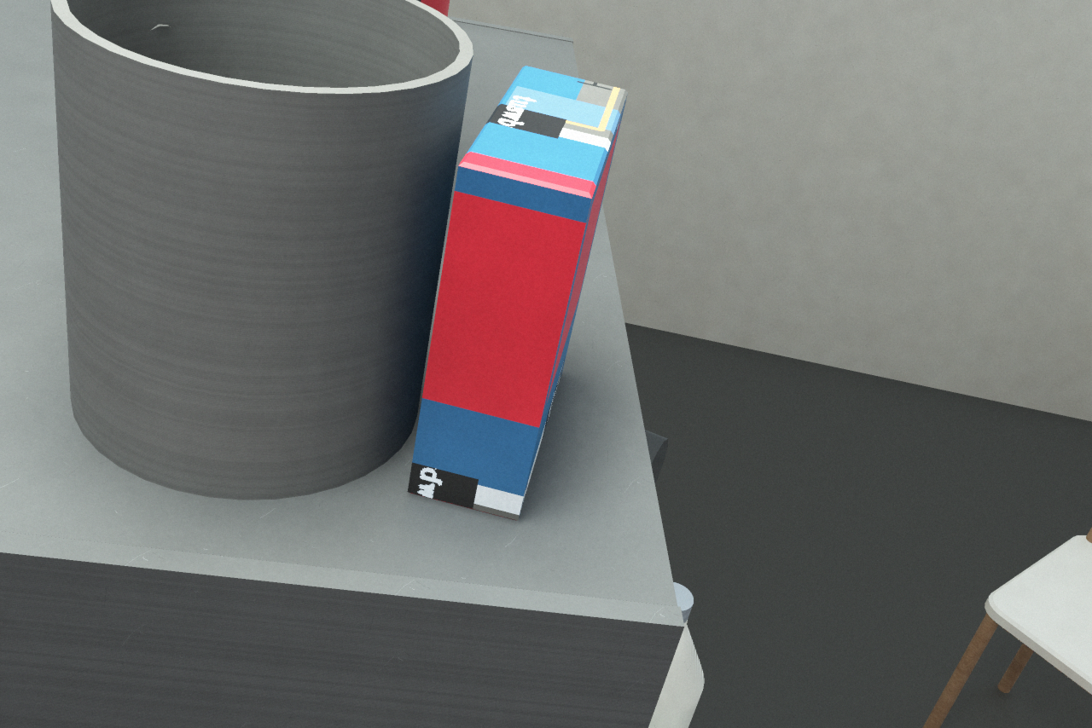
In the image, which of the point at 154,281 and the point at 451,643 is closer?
the point at 154,281

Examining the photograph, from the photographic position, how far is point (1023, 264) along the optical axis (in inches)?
134.93

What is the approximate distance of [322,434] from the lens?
25.4 centimetres

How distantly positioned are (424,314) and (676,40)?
3.068 meters

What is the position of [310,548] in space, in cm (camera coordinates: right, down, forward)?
(-5.2, 4.1, 24.8)

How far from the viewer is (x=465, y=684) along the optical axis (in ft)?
0.840

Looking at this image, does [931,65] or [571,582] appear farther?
[931,65]

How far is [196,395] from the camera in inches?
9.46

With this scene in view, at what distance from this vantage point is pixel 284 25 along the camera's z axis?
28.1 centimetres

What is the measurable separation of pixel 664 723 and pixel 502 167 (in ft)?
2.278

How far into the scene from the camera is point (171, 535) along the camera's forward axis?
0.243m

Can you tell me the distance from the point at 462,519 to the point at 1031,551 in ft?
10.180

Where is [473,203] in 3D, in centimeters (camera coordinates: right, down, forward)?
(-1.5, -3.3, 22.7)

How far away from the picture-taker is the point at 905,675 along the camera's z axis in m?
2.535

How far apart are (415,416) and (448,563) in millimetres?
51

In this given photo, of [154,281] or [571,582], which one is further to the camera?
[571,582]

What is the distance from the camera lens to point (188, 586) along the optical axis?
23.6cm
